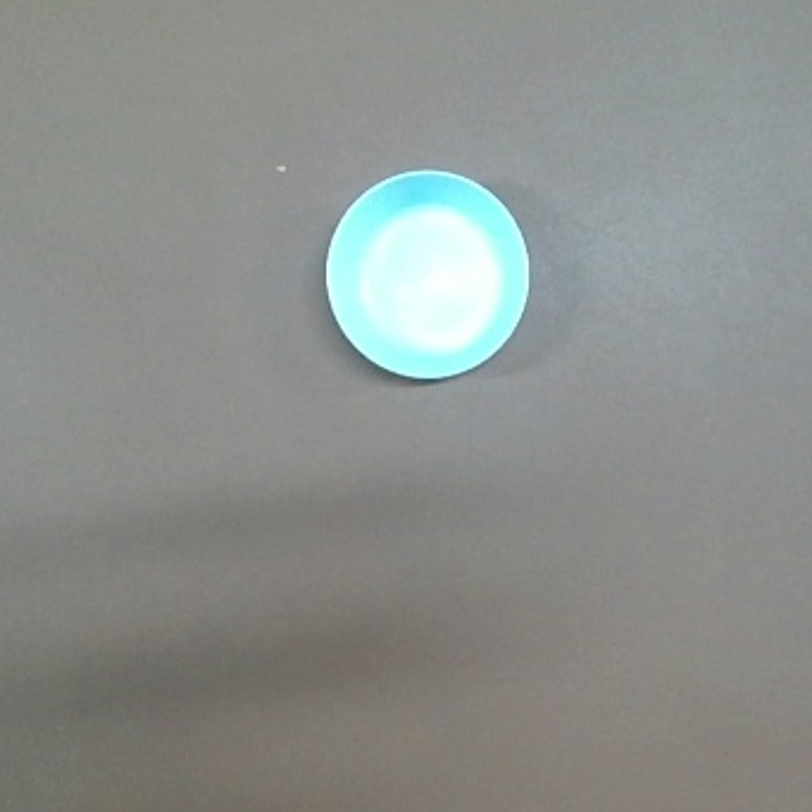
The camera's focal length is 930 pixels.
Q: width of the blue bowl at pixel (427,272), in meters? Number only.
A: 0.123
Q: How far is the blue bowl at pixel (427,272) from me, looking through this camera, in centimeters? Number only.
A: 58.4
